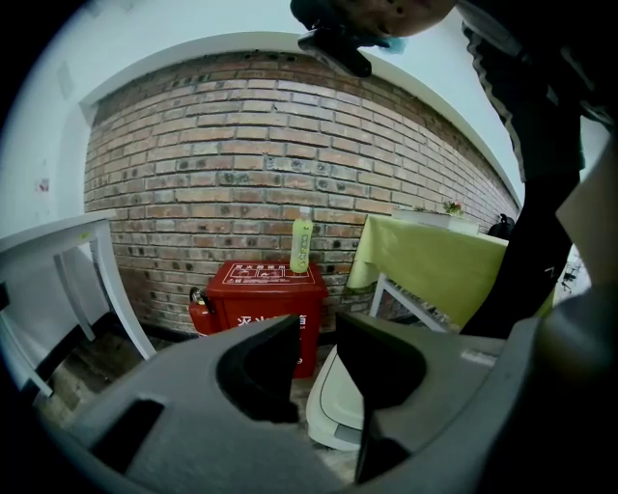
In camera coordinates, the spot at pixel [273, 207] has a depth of 20.5 inches.
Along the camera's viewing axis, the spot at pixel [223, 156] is 17.1 inches out.
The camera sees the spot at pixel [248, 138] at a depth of 17.1 inches.
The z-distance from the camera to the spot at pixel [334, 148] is 20.0 inches.
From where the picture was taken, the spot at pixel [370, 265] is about 23.9 inches away.
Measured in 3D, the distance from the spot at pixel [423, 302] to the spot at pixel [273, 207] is 23.9 inches.
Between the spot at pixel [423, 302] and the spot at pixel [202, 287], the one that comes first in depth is the spot at pixel [423, 302].
